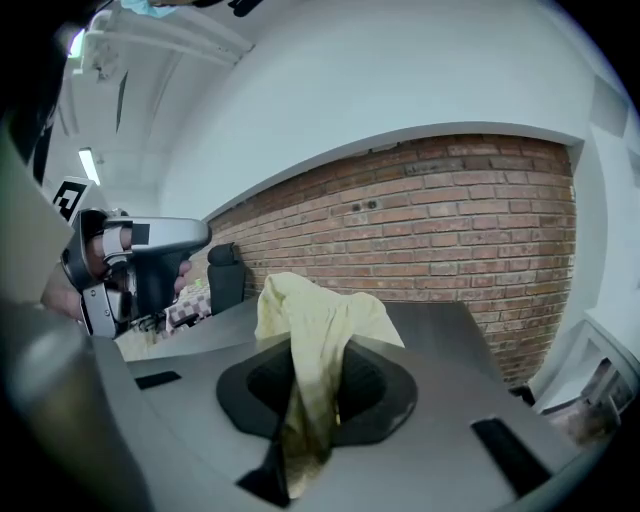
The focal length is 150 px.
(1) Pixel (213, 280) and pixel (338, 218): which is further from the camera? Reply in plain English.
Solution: Probably pixel (213, 280).
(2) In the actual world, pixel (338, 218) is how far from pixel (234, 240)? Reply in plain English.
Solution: Looks like 0.905 m.
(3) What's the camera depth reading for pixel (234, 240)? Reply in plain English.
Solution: Roughly 1.137 m.
